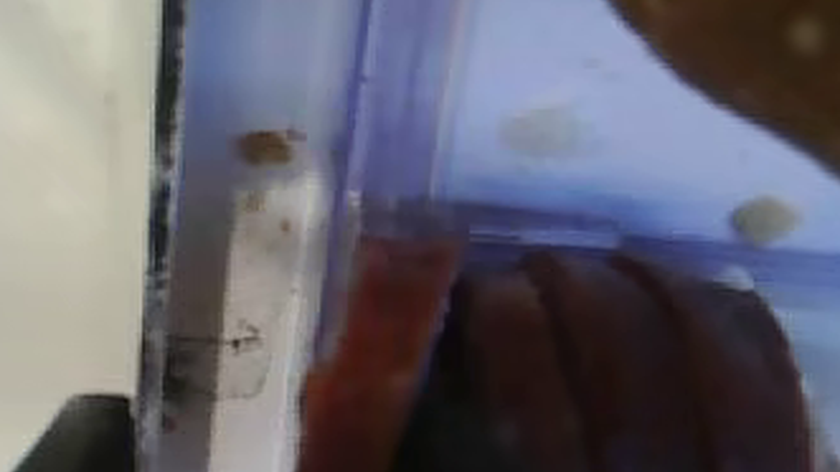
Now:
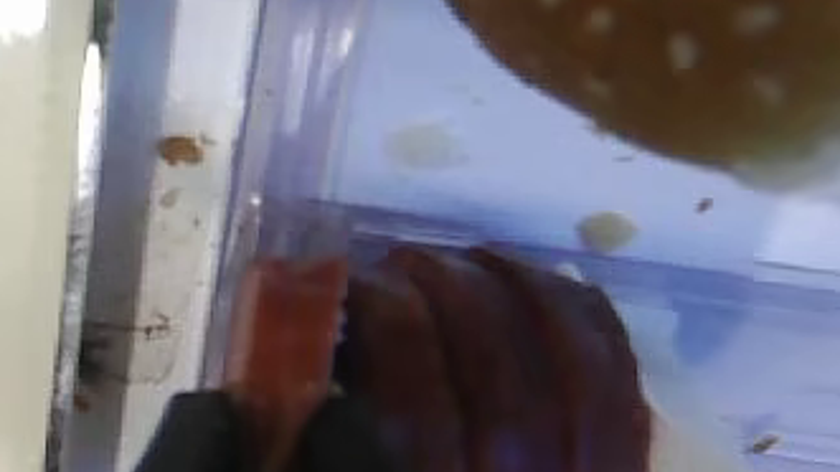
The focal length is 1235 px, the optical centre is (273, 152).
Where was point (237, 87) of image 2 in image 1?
[328, 75]
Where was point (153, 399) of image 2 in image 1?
[244, 417]
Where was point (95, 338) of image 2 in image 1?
[178, 353]
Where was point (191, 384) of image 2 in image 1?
[286, 397]
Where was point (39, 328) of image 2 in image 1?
[115, 347]
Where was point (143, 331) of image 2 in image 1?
[230, 344]
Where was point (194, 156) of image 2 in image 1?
[281, 153]
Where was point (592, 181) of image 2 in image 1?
[747, 165]
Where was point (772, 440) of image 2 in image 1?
out of view
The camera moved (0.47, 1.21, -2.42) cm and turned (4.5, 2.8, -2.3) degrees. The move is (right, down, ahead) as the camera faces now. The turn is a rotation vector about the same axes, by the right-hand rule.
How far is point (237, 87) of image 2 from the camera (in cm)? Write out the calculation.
In image 1: (328, 75)
Lens distortion: small
With the camera's turn undone = (328, 75) rotated by (-4.5, -2.8, 2.3) degrees = (269, 173)
Shift in y = 173 - 87 = 86 px
Pixels from centre = 173 - 152 = 21 px
Depth = (focal length · move down - pixels from centre · move ahead) / shift = (1235 · 1.21 - 21 · (-2.42)) / 86 = (1494.35 - (-50.82)) / 86 = 1545.17 / 86 = 18.0 cm
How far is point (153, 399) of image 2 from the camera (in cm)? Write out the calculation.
In image 1: (244, 417)
Lens distortion: small
With the camera's turn undone = (244, 417) rotated by (-4.5, -2.8, 2.3) degrees = (169, 519)
Shift in y = 519 - 399 = 120 px
Pixels from centre = 519 - 152 = 367 px
Depth = (focal length · move down - pixels from centre · move ahead) / shift = (1235 · 1.21 - 367 · (-2.42)) / 120 = (1494.35 - (-888.14)) / 120 = 2382.49 / 120 = 19.9 cm
